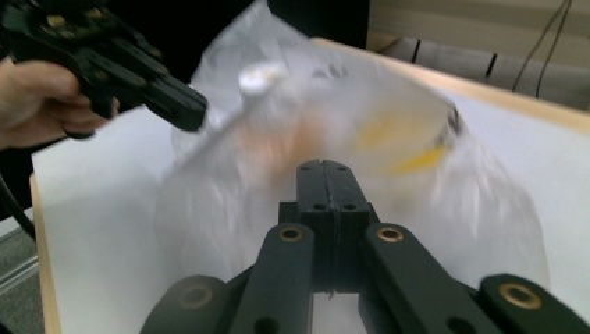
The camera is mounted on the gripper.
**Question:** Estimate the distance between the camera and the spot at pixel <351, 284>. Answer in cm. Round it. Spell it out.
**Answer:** Eight centimetres.

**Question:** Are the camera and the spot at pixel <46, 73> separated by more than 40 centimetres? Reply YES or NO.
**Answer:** NO.

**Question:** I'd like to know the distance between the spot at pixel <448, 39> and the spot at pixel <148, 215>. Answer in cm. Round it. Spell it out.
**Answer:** One hundred fifty-four centimetres.

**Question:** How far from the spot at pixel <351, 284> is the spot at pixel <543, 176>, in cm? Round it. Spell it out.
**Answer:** Thirty-one centimetres.

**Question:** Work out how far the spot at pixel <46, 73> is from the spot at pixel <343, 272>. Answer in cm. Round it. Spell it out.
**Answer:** Twenty-four centimetres.

